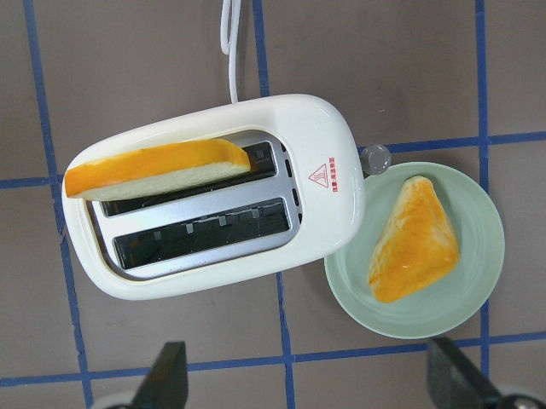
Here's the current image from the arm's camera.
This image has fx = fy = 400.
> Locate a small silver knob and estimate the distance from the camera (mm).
column 374, row 158, 307 millimeters
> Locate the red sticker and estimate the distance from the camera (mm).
column 319, row 177, 285 millimeters
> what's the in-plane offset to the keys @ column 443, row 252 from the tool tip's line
not visible
